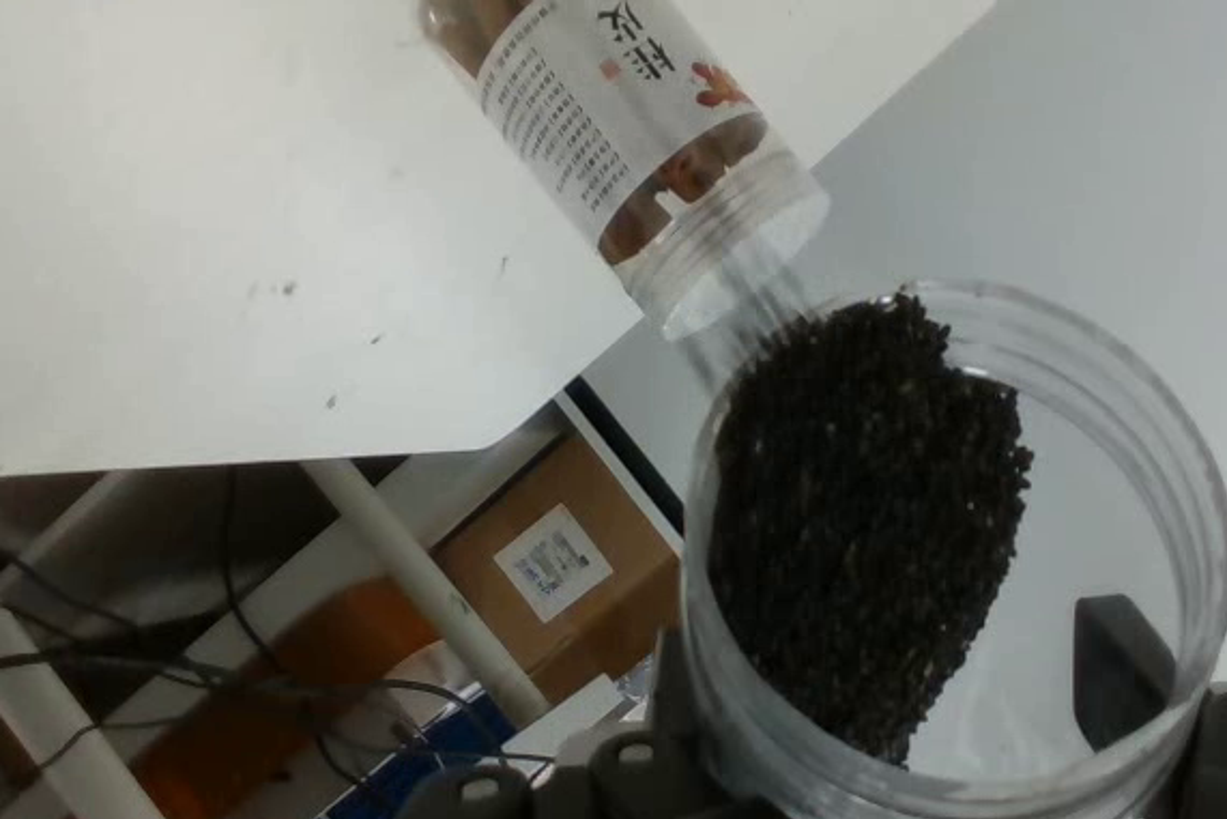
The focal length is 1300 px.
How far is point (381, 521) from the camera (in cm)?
124.8
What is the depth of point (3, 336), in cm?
38.0
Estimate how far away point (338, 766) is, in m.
1.329
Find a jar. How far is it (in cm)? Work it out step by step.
Pixel: (637, 130)
Opposite edges: (543, 183), (709, 50)
Apparent size = √((709 - 543)² + (183 - 50)²) = 213 px
Physical size ≈ 6.0 cm
Depth = focal length × physical size / apparent size = 1300 × 6.0 / 213 = 36.6 cm
